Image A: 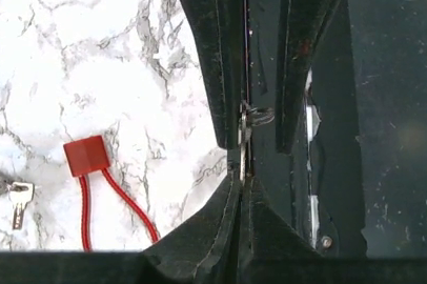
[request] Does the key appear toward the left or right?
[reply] Left
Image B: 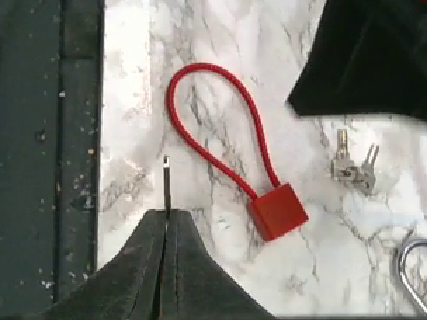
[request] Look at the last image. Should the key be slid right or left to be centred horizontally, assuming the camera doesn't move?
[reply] Left
